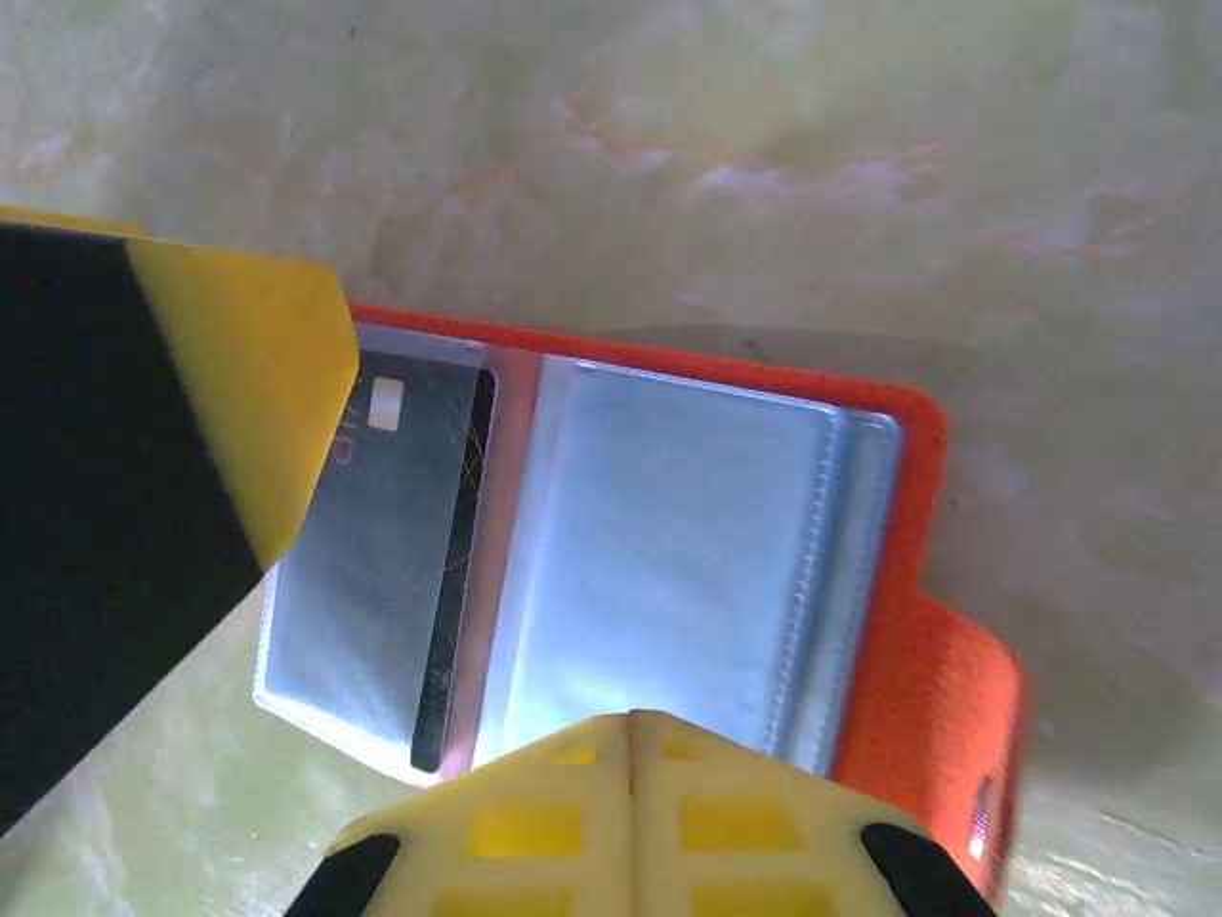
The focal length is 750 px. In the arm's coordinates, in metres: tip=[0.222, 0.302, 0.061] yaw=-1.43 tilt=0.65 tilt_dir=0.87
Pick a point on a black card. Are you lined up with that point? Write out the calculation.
Black card: pixel (392, 575)
Going straight down, the gripper lands at: (740, 669)
Error right in the picture ≈ -0.076 m
Error up in the picture ≈ 0.015 m
Picture right, in the arm's axes = (cos(yaw), sin(yaw)) = (cos(-1.43), sin(-1.43)) = (0.140, -0.990)
Picture up, in the arm's axes = (-sin(yaw), cos(yaw)) = (0.990, 0.140)
Move = error right × picture right + error up × picture up = -0.076 × (0.140, -0.990) + 0.015 × (0.990, 0.140) = (0.004, 0.077) m
Goal = tip + move = (0.222, 0.302) + (0.004, 0.077) = (0.226, 0.379) m
Distance to move = √(0.004² + 0.077²) = 0.077 m
Lined up (within 0.02 m)? 0.077 ≥ 0.02, so no
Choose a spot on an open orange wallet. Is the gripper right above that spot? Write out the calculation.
Open orange wallet: pixel (892, 688)
Going straight down, the gripper lands at: (740, 669)
Error right in the picture ≈ 0.025 m
Error up in the picture ≈ -0.002 m
Picture right, in the arm's axes = (cos(yaw), sin(yaw)) = (cos(-1.43), sin(-1.43)) = (0.140, -0.990)
Picture up, in the arm's axes = (-sin(yaw), cos(yaw)) = (0.990, 0.140)
Move = error right × picture right + error up × picture up = 0.025 × (0.140, -0.990) + (-0.002) × (0.990, 0.140) = (0.002, -0.025) m
Goal = tip + move = (0.222, 0.302) + (0.002, -0.025) = (0.224, 0.277) m
Distance to move = √(0.002² + (-0.025)²) = 0.025 m
Lined up (within 0.02 m)? 0.025 ≥ 0.02, so no
